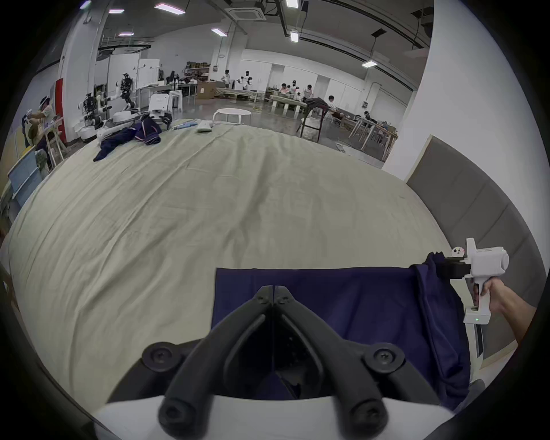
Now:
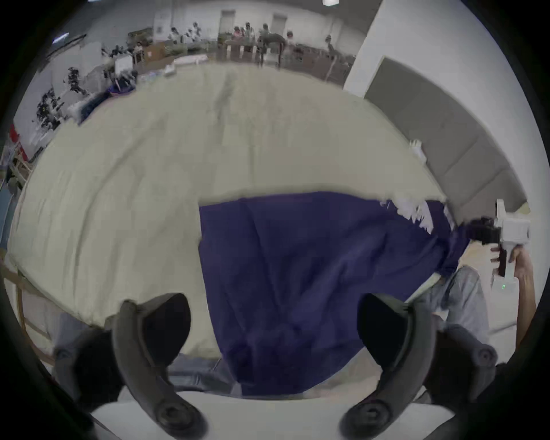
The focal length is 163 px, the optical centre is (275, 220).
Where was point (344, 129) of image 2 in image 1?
[395, 255]
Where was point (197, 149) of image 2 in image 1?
[194, 309]
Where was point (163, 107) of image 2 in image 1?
[170, 184]
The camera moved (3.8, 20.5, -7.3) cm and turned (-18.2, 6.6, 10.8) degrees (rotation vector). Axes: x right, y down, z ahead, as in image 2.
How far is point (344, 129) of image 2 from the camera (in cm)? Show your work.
In image 1: (395, 255)
Lens distortion: too large to triangulate
Depth by eye ≈ 41.8 cm
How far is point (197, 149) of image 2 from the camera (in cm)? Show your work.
In image 1: (194, 309)
Lens distortion: too large to triangulate
Depth by eye ≈ 25.8 cm
